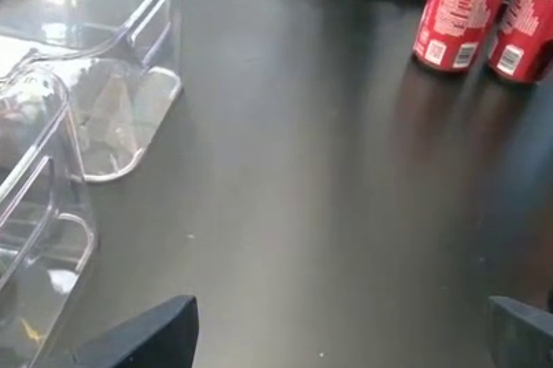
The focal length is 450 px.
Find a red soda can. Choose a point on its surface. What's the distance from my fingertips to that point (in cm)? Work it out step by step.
Where the fingertips would meet: at (349, 320), depth ≈ 11.0 cm
Red soda can: at (461, 10), depth ≈ 38.7 cm
Ahead = object depth - fingertip depth = 38.7 - 11.0 = 27.7 cm
Right of the fingertips ≈ 12.4 cm
Down from the fingertips ≈ -22.3 cm
Distance = sqrt(ahead^2 + right^2 + down^2) = sqrt(27.7^2 + 12.4^2 + (-22.3)^2) = 37.7 cm
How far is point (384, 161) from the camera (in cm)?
35.8
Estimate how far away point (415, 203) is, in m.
0.335
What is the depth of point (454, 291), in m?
0.293
